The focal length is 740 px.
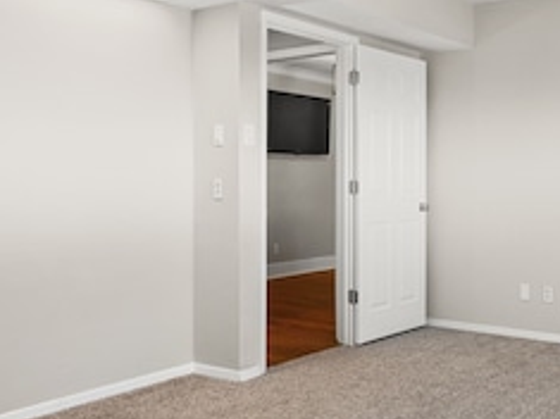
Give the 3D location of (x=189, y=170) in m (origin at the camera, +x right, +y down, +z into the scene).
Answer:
(-0.51, -0.24, 4.54)

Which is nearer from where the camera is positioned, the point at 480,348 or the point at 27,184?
the point at 27,184

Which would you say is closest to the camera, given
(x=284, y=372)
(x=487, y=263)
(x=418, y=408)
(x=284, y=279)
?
(x=418, y=408)

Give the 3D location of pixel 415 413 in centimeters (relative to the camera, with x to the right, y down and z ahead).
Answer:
(68, 100, 367)

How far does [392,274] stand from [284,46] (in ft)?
8.95

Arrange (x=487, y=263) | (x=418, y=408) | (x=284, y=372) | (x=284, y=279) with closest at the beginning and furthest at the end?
(x=418, y=408) < (x=284, y=372) < (x=487, y=263) < (x=284, y=279)

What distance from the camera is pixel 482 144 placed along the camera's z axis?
5.41 metres

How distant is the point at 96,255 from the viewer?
4133 mm

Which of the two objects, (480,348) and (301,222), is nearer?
(480,348)

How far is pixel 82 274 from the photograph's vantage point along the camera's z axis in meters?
4.08

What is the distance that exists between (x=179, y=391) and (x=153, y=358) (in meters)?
0.31

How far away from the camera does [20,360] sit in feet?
12.6

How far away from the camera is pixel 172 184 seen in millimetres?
4470

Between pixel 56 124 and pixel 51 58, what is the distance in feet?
1.09

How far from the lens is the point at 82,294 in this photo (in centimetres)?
409

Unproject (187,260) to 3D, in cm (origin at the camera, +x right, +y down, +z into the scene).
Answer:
(-52, 29, 455)

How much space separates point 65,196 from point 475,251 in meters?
2.98

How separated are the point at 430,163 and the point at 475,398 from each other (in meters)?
2.32

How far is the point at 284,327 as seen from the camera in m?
5.86

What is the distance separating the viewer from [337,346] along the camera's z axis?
516 cm

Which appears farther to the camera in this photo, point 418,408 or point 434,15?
point 434,15

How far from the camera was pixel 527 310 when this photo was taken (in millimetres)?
5222

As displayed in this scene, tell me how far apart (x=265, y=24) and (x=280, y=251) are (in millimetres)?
4442
